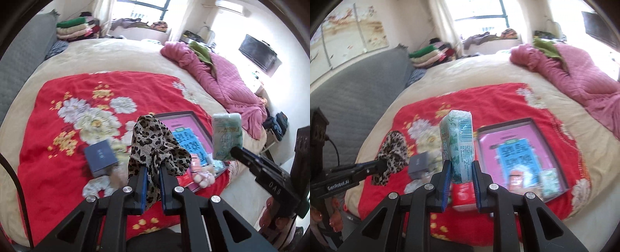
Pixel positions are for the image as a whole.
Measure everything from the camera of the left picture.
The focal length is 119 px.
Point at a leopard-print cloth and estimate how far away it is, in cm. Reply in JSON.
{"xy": [155, 139], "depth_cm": 12.4}
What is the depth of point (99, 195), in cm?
26.0
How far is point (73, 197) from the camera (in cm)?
23.2
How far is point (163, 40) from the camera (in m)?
2.347
